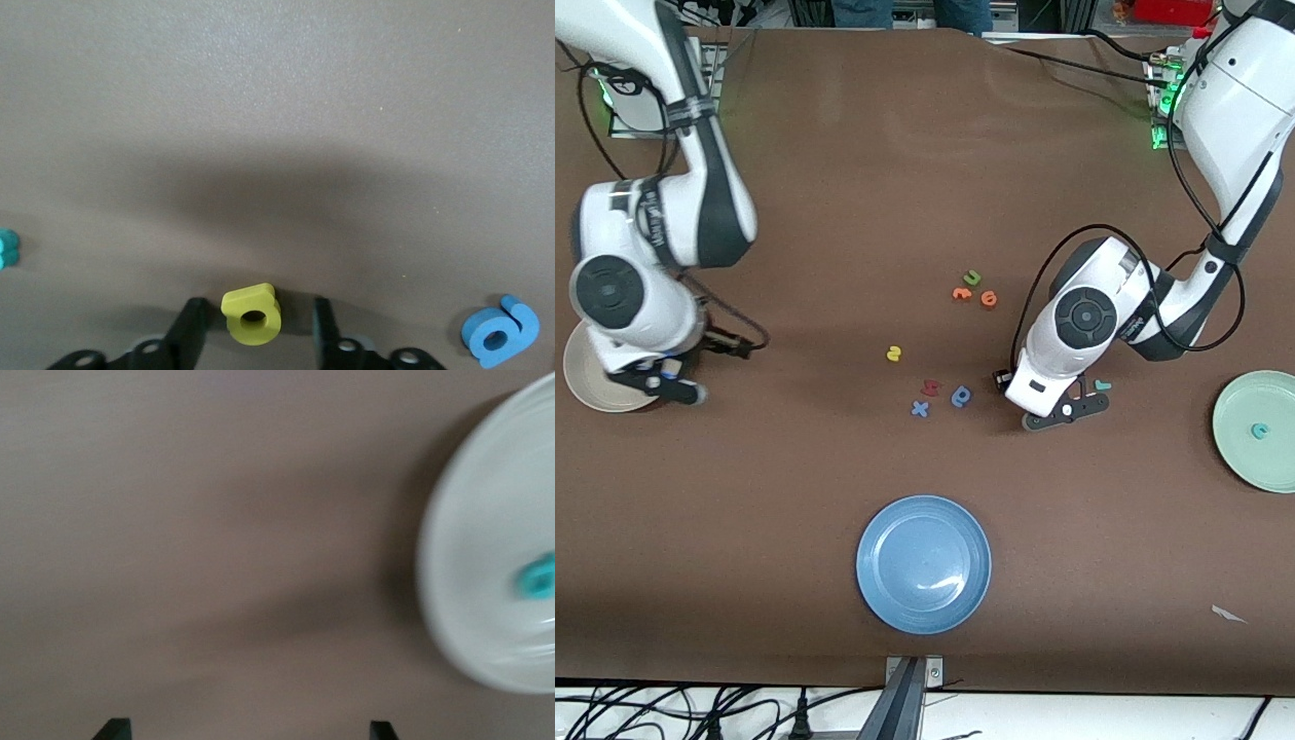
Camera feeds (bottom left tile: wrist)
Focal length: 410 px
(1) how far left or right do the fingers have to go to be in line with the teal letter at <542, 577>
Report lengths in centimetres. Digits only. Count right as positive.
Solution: 17.9
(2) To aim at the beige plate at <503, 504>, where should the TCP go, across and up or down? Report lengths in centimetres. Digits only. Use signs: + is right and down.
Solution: (14.4, -9.5)
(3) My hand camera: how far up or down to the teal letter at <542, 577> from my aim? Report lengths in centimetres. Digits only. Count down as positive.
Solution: -4.9
